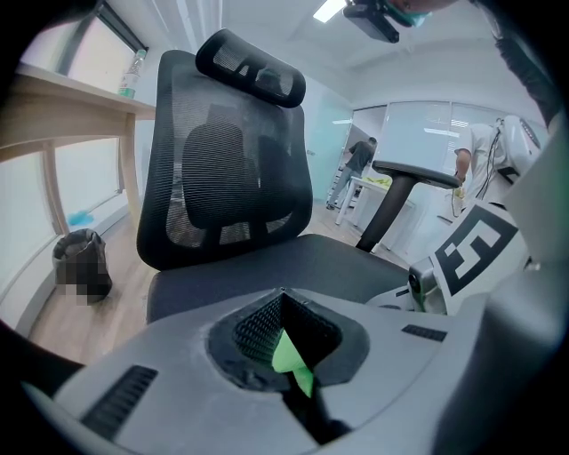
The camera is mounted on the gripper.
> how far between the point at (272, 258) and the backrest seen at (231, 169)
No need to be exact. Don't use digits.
two hundred twenty-nine millimetres
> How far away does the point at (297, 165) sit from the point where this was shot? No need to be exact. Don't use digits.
four hundred twenty-two millimetres
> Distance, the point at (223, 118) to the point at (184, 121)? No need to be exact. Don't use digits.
ninety-three millimetres
